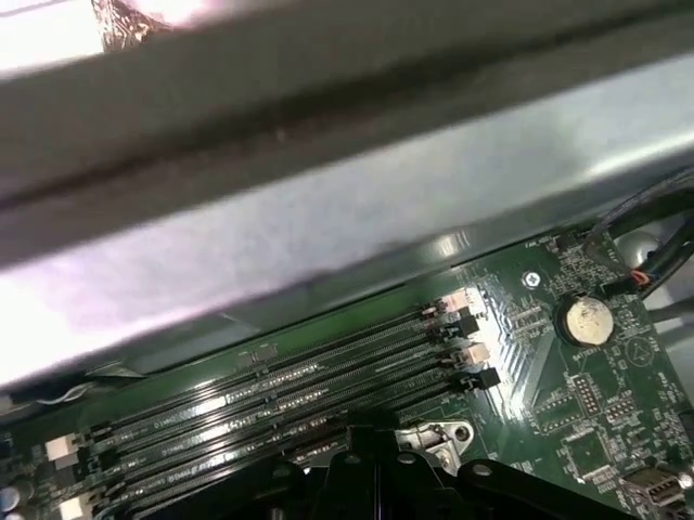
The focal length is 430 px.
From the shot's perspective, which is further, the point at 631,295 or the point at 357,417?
the point at 631,295

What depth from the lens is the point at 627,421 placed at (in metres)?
0.176

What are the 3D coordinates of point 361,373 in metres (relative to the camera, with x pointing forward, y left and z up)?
(0.171, -0.006, -0.043)

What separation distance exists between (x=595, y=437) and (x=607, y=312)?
5.1 centimetres

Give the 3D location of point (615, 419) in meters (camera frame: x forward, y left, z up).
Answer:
(0.176, -0.111, -0.064)

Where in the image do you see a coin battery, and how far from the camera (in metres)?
(586, 322), 0.176 metres

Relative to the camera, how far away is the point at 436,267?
0.177 meters

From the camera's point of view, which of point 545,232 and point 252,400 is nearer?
point 252,400

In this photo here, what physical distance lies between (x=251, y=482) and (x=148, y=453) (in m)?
0.080

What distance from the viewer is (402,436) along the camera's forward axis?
167 mm

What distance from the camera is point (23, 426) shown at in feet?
0.532

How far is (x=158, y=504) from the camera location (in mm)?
154

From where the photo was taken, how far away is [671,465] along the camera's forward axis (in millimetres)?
172

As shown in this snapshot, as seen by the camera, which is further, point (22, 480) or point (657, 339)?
point (657, 339)

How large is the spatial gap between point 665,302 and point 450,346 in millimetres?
118

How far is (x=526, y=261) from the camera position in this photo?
0.186 m

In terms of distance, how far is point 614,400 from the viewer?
177 millimetres

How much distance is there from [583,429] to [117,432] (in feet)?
0.605
